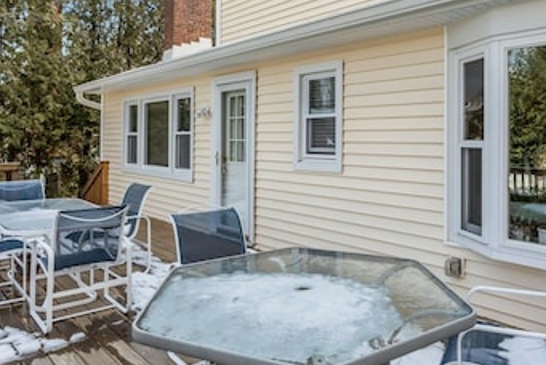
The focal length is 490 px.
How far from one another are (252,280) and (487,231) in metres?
2.12

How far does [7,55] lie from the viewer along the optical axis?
1170cm

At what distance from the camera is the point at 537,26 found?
10.7 feet

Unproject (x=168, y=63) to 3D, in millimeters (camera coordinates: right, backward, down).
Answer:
(-1548, -7504, -1821)

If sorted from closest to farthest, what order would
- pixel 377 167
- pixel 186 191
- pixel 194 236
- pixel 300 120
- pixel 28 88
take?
pixel 194 236
pixel 377 167
pixel 300 120
pixel 186 191
pixel 28 88

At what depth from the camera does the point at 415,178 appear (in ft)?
14.9

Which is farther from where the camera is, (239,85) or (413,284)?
(239,85)

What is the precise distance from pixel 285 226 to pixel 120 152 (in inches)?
217

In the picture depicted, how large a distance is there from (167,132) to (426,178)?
5514 millimetres

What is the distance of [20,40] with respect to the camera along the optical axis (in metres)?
11.8

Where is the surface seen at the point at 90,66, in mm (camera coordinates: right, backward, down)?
(-5144, -14335, -3342)

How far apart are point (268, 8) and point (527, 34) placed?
4646 mm

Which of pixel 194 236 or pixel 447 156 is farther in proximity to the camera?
pixel 447 156

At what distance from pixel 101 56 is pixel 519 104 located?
45.3 feet

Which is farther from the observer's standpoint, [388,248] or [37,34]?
[37,34]

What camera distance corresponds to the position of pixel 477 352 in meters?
2.27

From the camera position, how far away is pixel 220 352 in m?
1.76

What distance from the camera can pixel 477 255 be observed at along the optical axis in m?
4.04

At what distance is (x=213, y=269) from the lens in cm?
287

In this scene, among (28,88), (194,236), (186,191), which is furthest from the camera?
(28,88)

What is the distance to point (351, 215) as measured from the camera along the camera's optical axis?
5.25m

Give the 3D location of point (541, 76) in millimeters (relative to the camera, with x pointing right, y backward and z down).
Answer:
(1985, -3391, -783)

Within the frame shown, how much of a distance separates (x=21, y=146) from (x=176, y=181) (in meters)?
5.65
